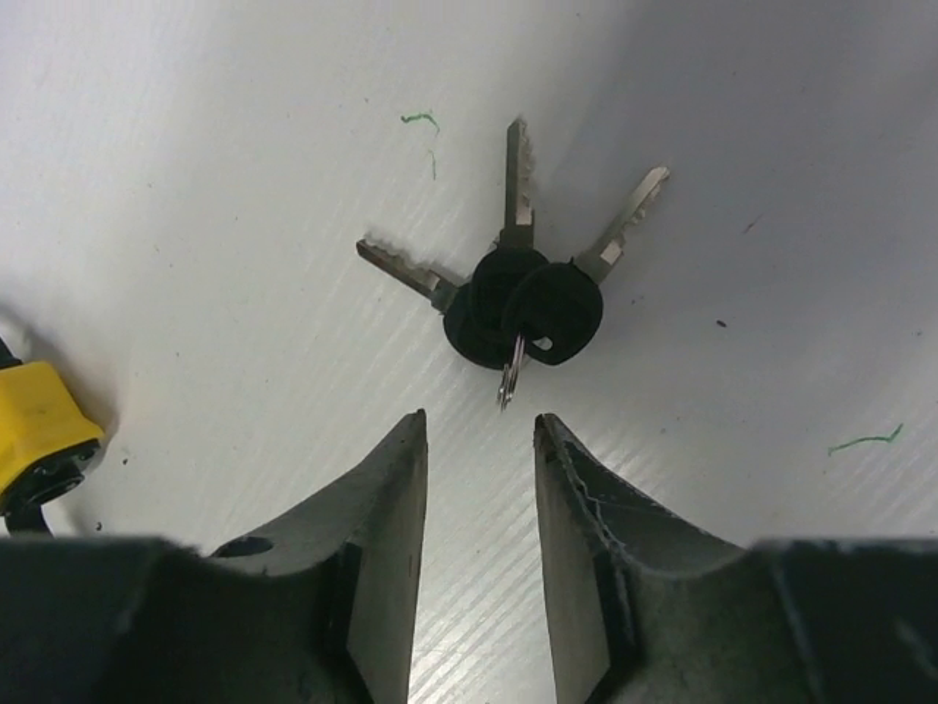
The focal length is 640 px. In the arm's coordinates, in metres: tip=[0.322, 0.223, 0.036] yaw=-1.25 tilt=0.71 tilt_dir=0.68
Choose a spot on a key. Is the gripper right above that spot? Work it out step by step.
Key: pixel (482, 345)
Where the gripper would land: (505, 397)
Gap right in the picture ≈ -0.004 m
Gap up in the picture ≈ 0.015 m
Picture right, in the arm's axes = (cos(yaw), sin(yaw)) = (cos(-1.25), sin(-1.25)) = (0.315, -0.949)
Picture up, in the arm's axes = (-sin(yaw), cos(yaw)) = (0.949, 0.315)
Move = gap right · picture right + gap up · picture up = -0.004 · (0.315, -0.949) + 0.015 · (0.949, 0.315) = (0.013, 0.009) m
Goal = tip + move = (0.322, 0.223) + (0.013, 0.009) = (0.335, 0.232) m
Length of the move = √(0.013² + 0.009²) = 0.016 m
Lined up (within 0.02 m)? 0.016 < 0.02, so yes
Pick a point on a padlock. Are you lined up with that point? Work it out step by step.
Padlock: pixel (25, 440)
Where the gripper would land: (505, 397)
Gap right in the picture ≈ -0.153 m
Gap up in the picture ≈ -0.023 m
Picture right, in the arm's axes = (cos(yaw), sin(yaw)) = (cos(-1.25), sin(-1.25)) = (0.315, -0.949)
Picture up, in the arm's axes = (-sin(yaw), cos(yaw)) = (0.949, 0.315)
Move = gap right · picture right + gap up · picture up = -0.153 · (0.315, -0.949) + (-0.023) · (0.949, 0.315) = (-0.070, 0.138) m
Goal = tip + move = (0.322, 0.223) + (-0.070, 0.138) = (0.252, 0.361) m
Length of the move = √((-0.070)² + 0.138²) = 0.155 m
Lined up (within 0.02 m)? 0.155 ≥ 0.02, so no
